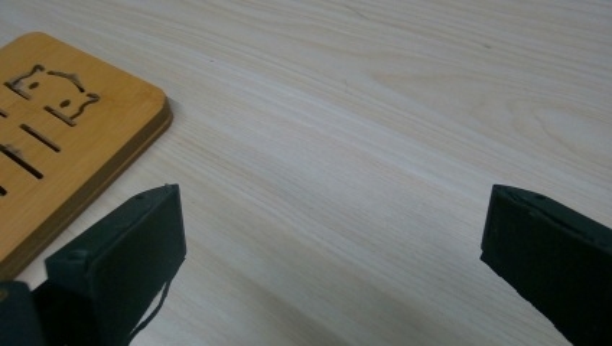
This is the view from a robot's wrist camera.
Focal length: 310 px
**Question:** If you measured straight from the board near 49,137 to the point at 52,166 with a ruler, what would you get?
[a] 21 mm
[b] 11 mm
**Answer:** [a] 21 mm

**Question:** What's the as-the-crow-flies distance from the point at 350,153 to the point at 536,205?
[a] 427 mm
[b] 47 mm
[c] 205 mm
[d] 98 mm
**Answer:** [d] 98 mm

**Question:** depth of the board near 49,137
[a] 166 mm
[b] 336 mm
[c] 82 mm
**Answer:** [a] 166 mm

**Question:** If I drew a straight line from the point at 436,108 to the point at 339,232, how long would it be?
[a] 22 mm
[b] 11 mm
[c] 45 mm
[d] 91 mm
**Answer:** [d] 91 mm

**Question:** Along the viewing direction, how far away is the point at 536,205?
[a] 70 mm
[b] 37 mm
**Answer:** [a] 70 mm

**Question:** distance from camera to the point at 52,166?
[a] 1184 mm
[b] 602 mm
[c] 156 mm
[d] 306 mm
**Answer:** [c] 156 mm

**Question:** I'd like the distance from the camera to the point at 350,153.
[a] 162 mm
[b] 94 mm
[c] 282 mm
**Answer:** [a] 162 mm

